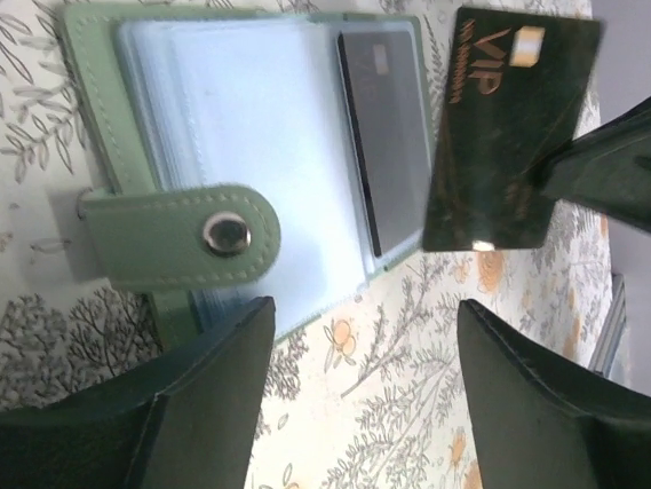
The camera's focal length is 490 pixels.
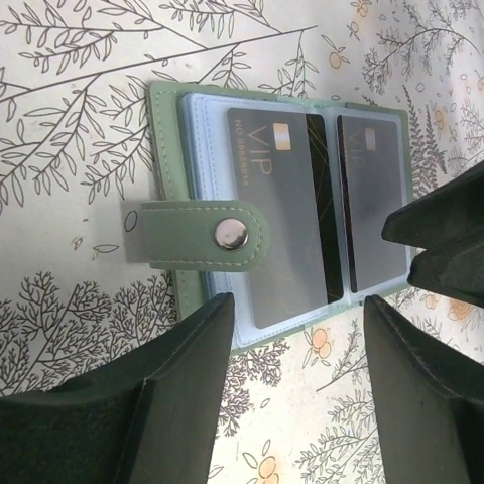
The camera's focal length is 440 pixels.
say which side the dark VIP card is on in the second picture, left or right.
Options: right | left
right
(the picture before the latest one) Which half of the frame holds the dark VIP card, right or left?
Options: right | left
right
